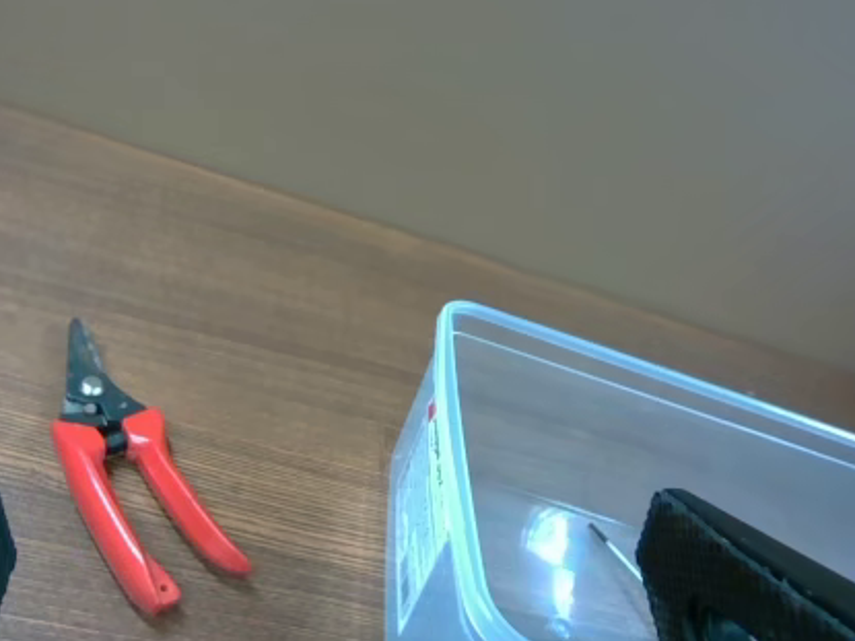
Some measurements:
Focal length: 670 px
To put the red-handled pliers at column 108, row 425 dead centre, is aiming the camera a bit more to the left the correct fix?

Yes.

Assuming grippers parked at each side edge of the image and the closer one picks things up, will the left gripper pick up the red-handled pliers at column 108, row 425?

Yes.

